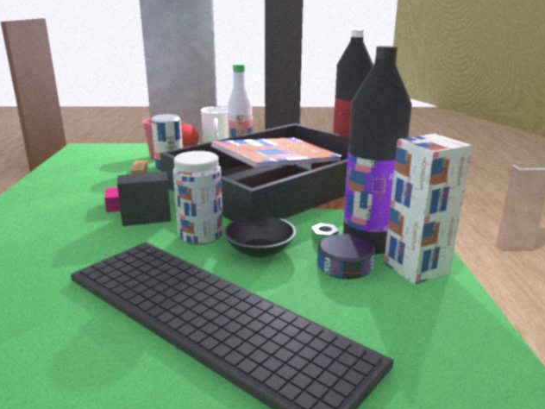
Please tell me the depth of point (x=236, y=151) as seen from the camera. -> roughly 100 centimetres
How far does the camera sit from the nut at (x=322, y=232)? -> roughly 79 centimetres
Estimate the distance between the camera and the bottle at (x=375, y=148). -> roughly 70 centimetres
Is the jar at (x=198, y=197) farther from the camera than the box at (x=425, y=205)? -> yep
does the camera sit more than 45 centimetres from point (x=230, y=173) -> yep
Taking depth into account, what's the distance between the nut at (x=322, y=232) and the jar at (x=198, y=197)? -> roughly 21 centimetres
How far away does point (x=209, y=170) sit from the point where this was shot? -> roughly 75 centimetres
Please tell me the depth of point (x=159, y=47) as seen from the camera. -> roughly 235 centimetres
